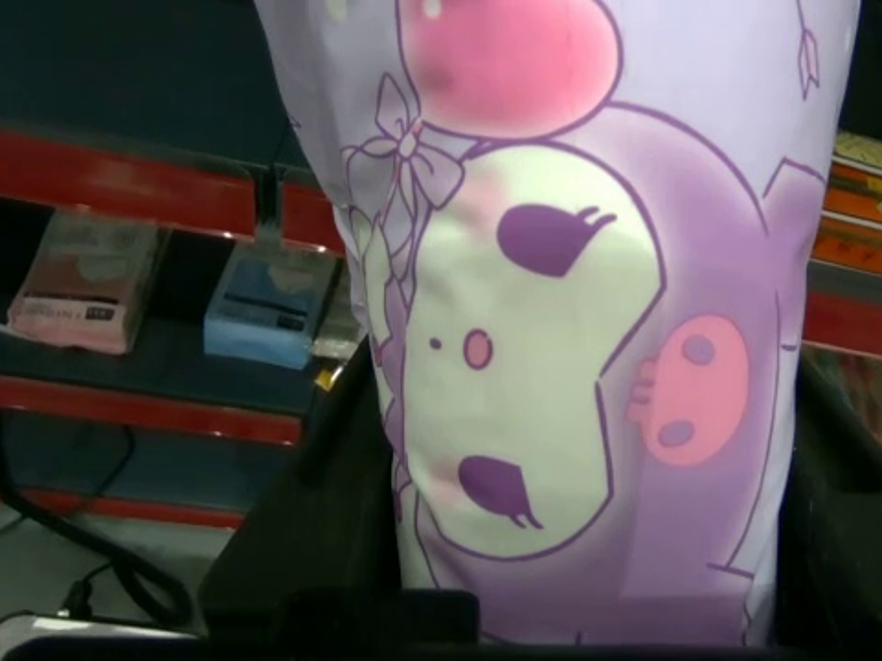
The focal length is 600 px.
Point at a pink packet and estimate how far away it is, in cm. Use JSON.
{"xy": [85, 276], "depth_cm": 67.9}
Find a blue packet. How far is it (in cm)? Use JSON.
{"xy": [265, 300], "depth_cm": 70.4}
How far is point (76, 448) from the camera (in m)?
0.99
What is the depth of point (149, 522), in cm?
103.8
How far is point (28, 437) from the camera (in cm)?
97.9
